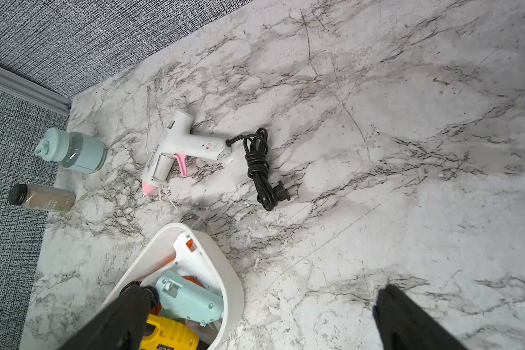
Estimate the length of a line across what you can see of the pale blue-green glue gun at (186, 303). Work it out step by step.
Real size ≈ 4.8 cm
Opposite edges: (179, 318), (196, 285)
Size in the image = √((196 - 179)² + (318 - 285)²) = 37 px
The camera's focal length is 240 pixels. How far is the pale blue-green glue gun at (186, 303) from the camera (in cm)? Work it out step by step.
Depth = focal length × real size / size in the image = 240 × 4.8 / 37 = 31.1 cm
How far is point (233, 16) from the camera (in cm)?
50.2
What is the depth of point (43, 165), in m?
0.678
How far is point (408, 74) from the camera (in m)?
0.320
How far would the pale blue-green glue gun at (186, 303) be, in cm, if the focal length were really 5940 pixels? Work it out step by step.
Depth = focal length × real size / size in the image = 5940 × 4.8 / 37 = 770.6 cm
